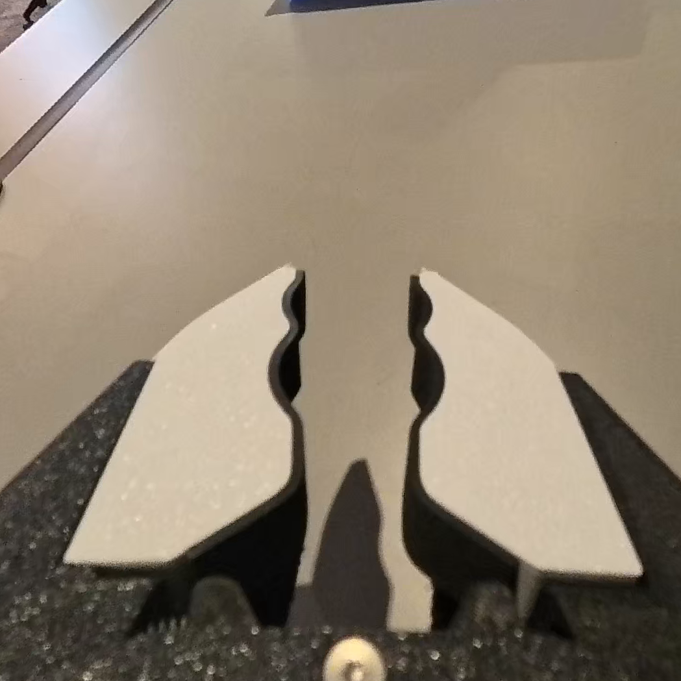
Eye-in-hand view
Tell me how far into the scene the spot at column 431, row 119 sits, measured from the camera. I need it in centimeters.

30 cm, roughly.

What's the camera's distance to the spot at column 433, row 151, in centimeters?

Somewhere near 28 cm.

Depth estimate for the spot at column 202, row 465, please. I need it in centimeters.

I'd estimate 8 cm.

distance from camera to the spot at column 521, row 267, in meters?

It's roughly 0.23 m from the lens.

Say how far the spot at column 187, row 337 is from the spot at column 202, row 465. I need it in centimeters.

I get 3 cm.

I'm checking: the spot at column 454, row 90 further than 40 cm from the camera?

No

